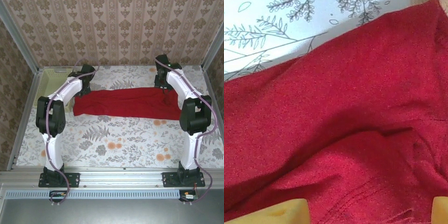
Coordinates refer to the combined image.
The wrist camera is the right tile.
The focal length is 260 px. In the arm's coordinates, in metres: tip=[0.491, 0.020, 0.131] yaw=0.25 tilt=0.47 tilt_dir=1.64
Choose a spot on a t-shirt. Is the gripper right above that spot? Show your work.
T-shirt: at (353, 93)
Where the gripper would land: (358, 169)
Gap right in the picture ≈ -0.003 m
Gap up in the picture ≈ 0.052 m
Picture right, in the arm's axes = (cos(yaw), sin(yaw)) = (cos(0.25), sin(0.25)) = (0.969, 0.247)
Picture up, in the arm's axes = (-sin(yaw), cos(yaw)) = (-0.247, 0.969)
Move = gap right × picture right + gap up × picture up = -0.003 × (0.969, 0.247) + 0.052 × (-0.247, 0.969) = (-0.016, 0.050) m
New position = tip + move = (0.491, 0.020) + (-0.016, 0.050) = (0.475, 0.070) m
Distance to move = √((-0.016)² + 0.050²) = 0.052 m
Lined up (within 0.02 m)? 0.052 ≥ 0.02, so no
